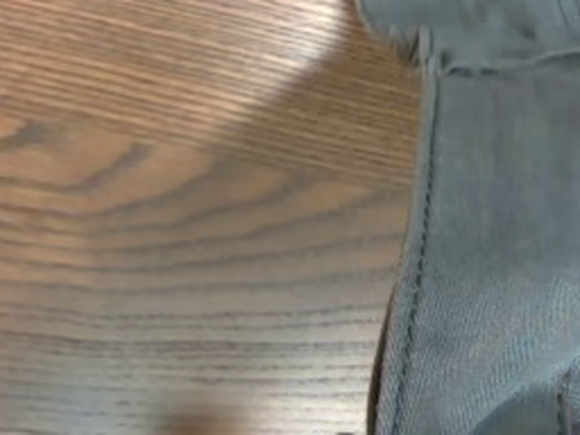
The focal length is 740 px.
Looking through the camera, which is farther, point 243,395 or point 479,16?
point 243,395

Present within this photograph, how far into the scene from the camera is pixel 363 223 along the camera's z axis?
0.296 meters

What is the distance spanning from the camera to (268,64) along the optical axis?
0.927 feet

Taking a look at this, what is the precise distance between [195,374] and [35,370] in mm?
61

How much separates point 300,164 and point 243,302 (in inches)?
2.36

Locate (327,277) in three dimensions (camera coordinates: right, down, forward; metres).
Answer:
(0.016, 0.024, 0.300)

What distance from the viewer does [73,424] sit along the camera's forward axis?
307 millimetres

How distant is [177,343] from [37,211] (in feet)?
0.239

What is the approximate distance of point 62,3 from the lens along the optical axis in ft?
0.907

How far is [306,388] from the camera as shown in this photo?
308 mm

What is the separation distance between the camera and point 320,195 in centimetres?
29.3

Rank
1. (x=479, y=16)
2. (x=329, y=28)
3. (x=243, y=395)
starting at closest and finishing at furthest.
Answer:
(x=479, y=16) < (x=329, y=28) < (x=243, y=395)

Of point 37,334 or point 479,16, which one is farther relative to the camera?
point 37,334

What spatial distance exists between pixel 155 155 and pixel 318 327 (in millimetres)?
94

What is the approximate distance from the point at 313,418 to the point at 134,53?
16.2 centimetres

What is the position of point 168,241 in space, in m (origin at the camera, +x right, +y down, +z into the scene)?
(-0.046, 0.009, 0.294)

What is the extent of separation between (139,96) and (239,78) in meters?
0.037

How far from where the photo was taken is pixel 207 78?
283 mm

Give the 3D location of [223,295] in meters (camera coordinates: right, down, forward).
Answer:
(-0.025, 0.031, 0.299)

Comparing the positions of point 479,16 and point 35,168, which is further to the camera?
point 35,168

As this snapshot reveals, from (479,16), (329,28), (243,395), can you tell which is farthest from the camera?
(243,395)

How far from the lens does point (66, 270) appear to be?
295 mm

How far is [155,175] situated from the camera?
289mm
